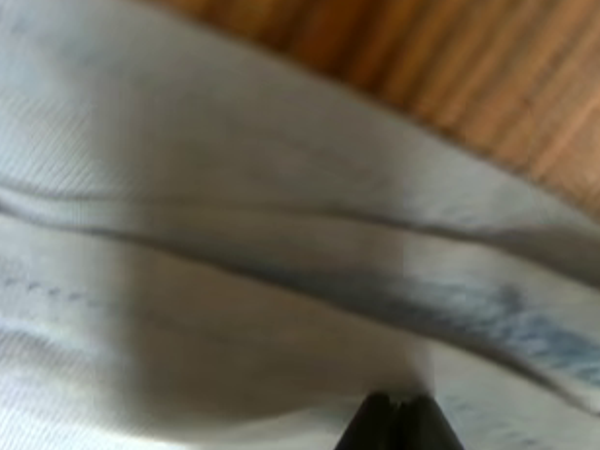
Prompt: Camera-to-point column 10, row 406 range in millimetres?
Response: 111 mm

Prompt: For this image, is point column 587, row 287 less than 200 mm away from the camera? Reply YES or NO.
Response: YES

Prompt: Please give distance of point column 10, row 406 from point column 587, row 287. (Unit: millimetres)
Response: 93 mm

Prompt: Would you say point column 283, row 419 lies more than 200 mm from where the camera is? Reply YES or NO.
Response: NO

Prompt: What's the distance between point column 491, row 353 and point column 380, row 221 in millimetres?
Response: 28 mm

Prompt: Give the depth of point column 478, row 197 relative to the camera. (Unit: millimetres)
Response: 86 mm

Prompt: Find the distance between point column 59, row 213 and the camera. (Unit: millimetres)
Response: 94 mm

